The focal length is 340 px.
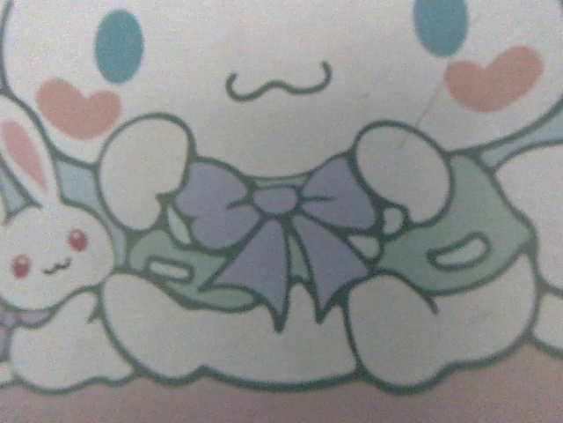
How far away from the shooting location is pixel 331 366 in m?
0.032

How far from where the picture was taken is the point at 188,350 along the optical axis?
3.4 centimetres

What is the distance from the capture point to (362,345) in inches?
1.28

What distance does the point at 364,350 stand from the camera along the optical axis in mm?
33
